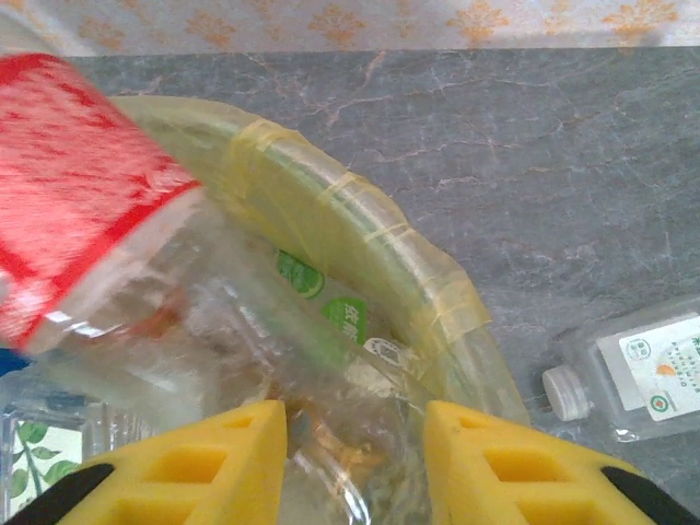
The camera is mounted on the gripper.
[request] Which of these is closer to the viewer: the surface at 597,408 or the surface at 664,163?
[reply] The surface at 597,408.
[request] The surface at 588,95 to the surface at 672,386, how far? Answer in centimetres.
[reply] 27.6 centimetres.
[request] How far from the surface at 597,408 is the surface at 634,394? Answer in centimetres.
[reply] 2.7 centimetres.
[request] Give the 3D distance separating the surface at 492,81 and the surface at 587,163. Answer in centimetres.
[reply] 12.6 centimetres.
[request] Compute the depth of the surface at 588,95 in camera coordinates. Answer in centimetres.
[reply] 41.6 centimetres.
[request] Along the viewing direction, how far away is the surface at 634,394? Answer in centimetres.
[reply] 30.5 centimetres.
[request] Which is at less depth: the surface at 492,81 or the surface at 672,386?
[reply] The surface at 672,386.
